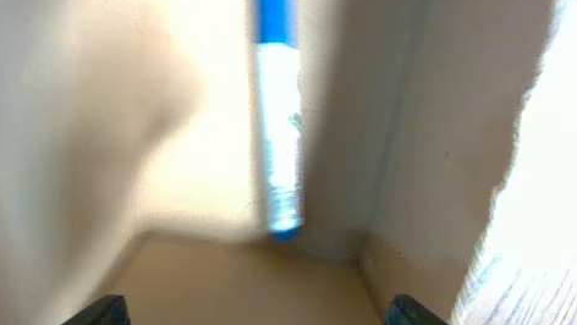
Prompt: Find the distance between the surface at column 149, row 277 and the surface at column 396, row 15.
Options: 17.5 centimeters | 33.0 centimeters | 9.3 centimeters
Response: 17.5 centimeters

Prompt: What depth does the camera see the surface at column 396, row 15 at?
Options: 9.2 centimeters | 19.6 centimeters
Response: 19.6 centimeters

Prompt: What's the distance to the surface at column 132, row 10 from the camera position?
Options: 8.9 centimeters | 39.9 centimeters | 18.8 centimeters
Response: 18.8 centimeters

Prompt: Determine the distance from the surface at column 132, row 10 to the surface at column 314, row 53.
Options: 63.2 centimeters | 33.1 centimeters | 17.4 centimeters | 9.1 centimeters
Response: 9.1 centimeters

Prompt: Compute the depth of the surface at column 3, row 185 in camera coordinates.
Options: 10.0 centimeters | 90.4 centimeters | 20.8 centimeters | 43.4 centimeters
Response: 20.8 centimeters

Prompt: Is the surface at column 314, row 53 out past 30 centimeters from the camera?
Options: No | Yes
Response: No

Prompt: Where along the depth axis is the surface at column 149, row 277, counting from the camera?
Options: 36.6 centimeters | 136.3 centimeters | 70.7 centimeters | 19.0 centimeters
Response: 19.0 centimeters

